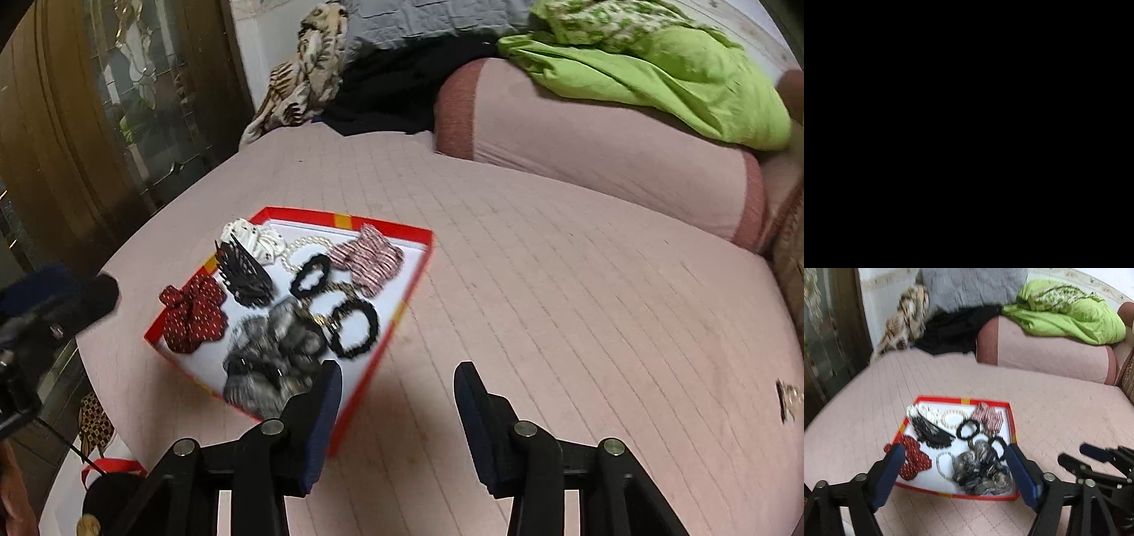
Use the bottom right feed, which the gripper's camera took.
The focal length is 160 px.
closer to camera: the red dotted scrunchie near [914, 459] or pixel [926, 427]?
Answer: The red dotted scrunchie near [914, 459] is in front.
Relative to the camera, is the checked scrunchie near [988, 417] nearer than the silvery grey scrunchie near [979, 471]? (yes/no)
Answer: no
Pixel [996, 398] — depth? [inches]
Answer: 19.2 inches from the camera.
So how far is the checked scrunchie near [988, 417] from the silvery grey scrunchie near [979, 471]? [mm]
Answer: About 146 millimetres apart.
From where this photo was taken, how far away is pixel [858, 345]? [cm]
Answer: Roughly 87.7 centimetres from the viewpoint.
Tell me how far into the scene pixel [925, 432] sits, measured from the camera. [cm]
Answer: Approximately 31.7 centimetres.
